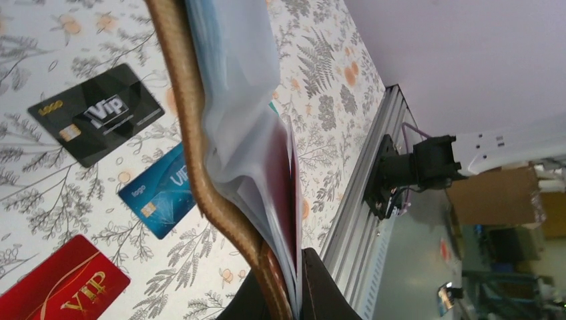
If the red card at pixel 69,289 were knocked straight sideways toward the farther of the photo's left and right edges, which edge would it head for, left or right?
right
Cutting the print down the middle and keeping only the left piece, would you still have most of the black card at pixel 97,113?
yes
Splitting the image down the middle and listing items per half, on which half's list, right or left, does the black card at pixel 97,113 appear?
left
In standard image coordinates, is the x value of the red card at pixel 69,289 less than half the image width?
yes
